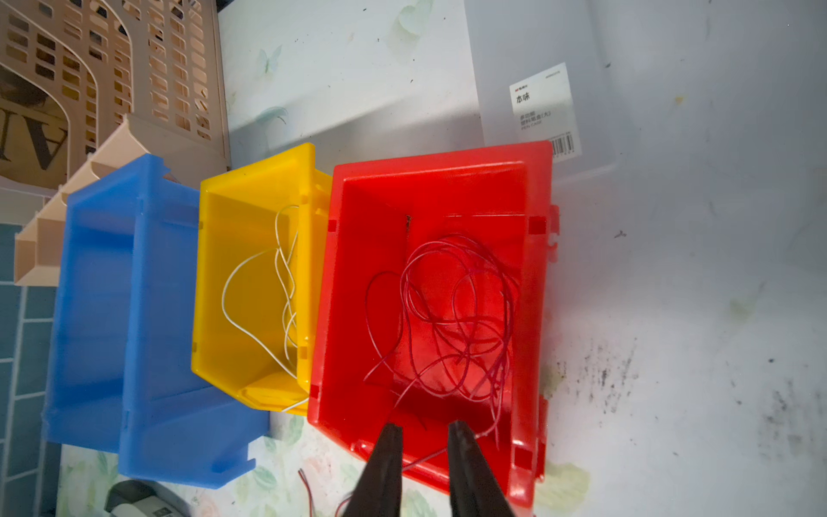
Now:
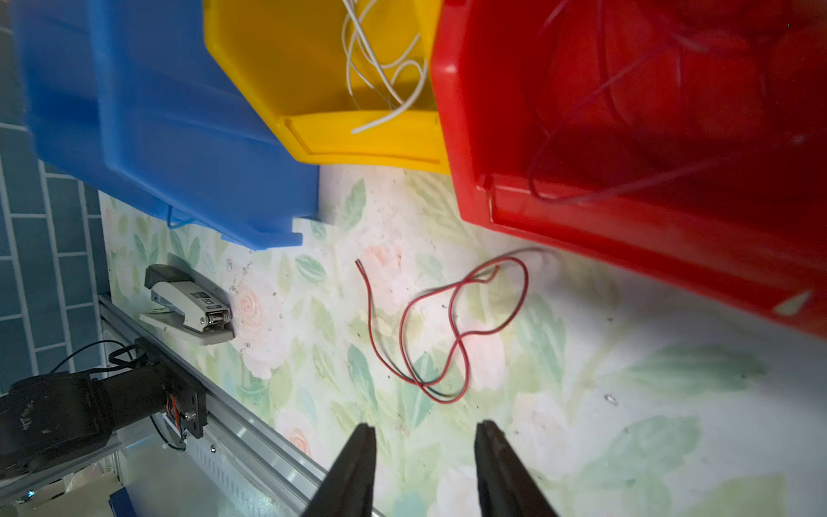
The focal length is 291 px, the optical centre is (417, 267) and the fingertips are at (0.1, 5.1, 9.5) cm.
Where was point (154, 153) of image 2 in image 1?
[152, 452]
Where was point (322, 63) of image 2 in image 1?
[258, 347]
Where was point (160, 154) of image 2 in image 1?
[155, 451]
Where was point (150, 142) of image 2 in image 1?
[150, 447]
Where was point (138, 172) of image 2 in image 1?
[141, 472]
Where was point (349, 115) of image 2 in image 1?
[282, 391]
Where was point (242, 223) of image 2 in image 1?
[206, 471]
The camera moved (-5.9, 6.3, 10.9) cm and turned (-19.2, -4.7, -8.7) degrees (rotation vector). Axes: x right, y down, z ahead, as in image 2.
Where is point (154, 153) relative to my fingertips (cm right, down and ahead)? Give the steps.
Match in image 1: (152, 452)
Lens distortion: small, but non-square pixels can throw off triangulation
Estimated depth ≈ 12.5 cm
Right of the camera ≈ -11.3 cm
Down from the camera ≈ -4.6 cm
Offset = (right, down, depth) - fingertips = (-11.3, -4.6, 12.5) - (0.1, 5.1, 9.5) = (-11.4, -9.7, 3.0) cm
Would closing now pinch that exact spot? no
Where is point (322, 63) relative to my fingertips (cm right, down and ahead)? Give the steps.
Match in image 1: (258, 347)
Lens distortion: small, but non-square pixels can throw off triangulation
Estimated depth ≈ 17.1 cm
Right of the camera ≈ -5.6 cm
Down from the camera ≈ -11.2 cm
Offset = (right, down, depth) - fingertips = (-5.6, -11.2, 17.1) - (0.1, 5.1, 9.5) = (-5.7, -16.3, 7.6) cm
Would closing now pinch that exact spot? no
